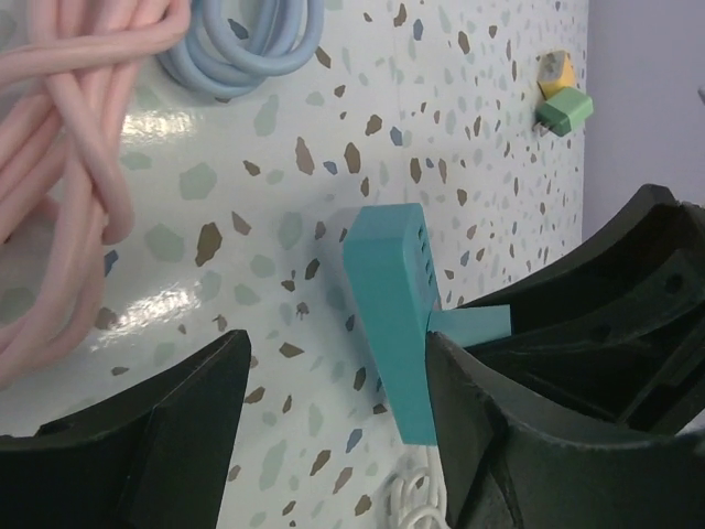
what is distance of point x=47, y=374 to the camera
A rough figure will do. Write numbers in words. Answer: Fifteen centimetres.
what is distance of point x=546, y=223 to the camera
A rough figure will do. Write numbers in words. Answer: Fifty-seven centimetres.
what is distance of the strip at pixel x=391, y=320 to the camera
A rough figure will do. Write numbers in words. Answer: Twenty-two centimetres.
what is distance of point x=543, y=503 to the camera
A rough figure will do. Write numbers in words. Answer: Six centimetres.
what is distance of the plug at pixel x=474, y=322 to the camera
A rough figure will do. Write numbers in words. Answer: Twenty-two centimetres.
